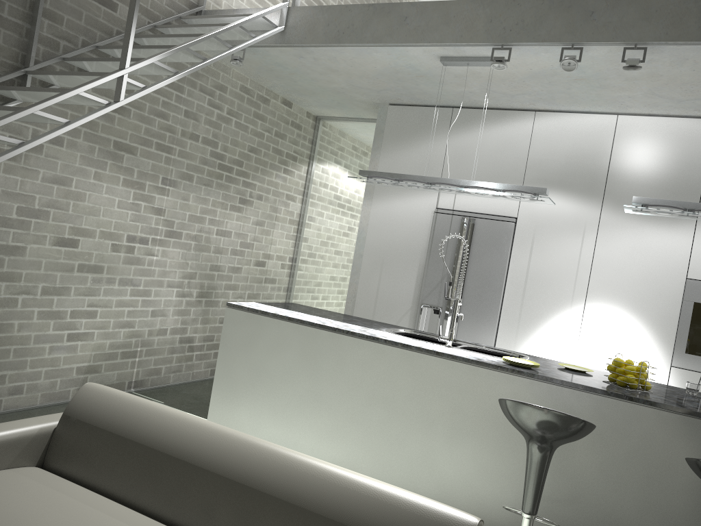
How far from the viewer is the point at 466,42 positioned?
4.10 m

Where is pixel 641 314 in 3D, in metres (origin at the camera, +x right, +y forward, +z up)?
(2.33, 4.88, -0.41)

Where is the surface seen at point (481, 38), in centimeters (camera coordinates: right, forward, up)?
(88, 406, 150)

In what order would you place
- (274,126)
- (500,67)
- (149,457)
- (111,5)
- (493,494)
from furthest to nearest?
(274,126) → (111,5) → (500,67) → (493,494) → (149,457)

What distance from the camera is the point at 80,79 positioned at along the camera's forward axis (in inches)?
146

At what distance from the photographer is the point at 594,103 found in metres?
4.90

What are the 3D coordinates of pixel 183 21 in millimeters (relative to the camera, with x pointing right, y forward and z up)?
(-1385, 5044, 2005)

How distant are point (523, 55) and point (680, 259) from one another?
2.08 meters

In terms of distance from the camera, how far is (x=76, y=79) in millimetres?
3741

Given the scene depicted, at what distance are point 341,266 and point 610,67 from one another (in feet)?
11.7

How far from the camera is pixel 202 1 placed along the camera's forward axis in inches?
202

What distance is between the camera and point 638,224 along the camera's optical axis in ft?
16.2

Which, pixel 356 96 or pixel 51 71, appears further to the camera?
pixel 356 96

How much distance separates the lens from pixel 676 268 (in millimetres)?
4787

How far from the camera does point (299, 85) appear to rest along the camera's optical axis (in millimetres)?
5881

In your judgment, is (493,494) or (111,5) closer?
(493,494)

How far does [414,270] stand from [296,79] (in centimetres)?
211

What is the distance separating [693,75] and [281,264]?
4413 mm

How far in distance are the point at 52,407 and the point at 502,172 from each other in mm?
4123

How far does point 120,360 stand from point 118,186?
143cm

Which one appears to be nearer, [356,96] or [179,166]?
[179,166]

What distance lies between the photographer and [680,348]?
4.73 metres

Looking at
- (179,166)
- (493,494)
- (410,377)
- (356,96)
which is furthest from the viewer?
(356,96)
